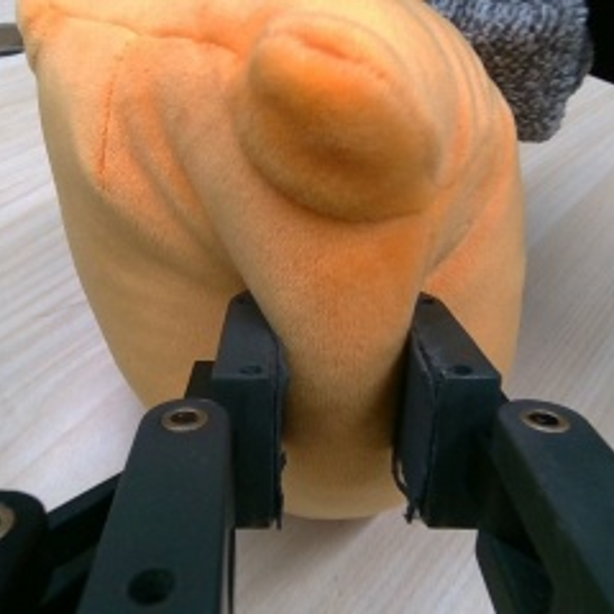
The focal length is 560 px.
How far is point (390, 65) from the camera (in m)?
0.073
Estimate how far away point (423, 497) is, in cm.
8.2
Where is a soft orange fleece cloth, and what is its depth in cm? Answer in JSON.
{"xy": [282, 141], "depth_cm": 7.8}
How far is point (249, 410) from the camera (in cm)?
7.7
